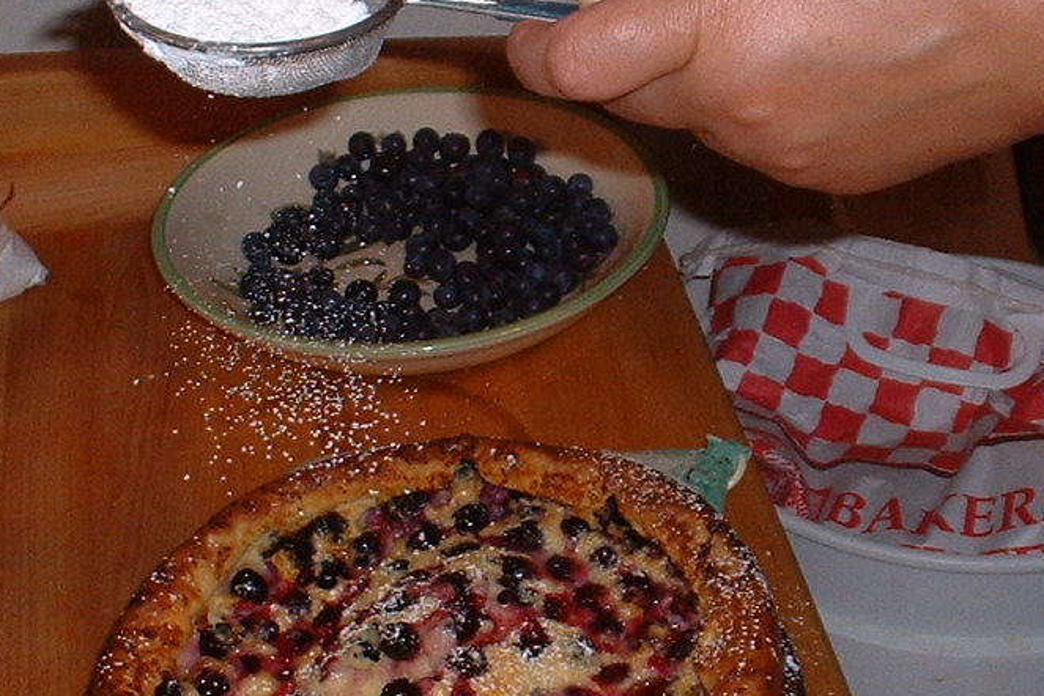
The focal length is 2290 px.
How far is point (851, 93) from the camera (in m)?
0.768
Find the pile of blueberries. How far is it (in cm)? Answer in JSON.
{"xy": [438, 236], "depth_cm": 103.4}
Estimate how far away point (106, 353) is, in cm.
104.1
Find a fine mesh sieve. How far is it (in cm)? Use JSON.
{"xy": [298, 54], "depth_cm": 79.4}
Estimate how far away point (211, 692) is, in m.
0.826
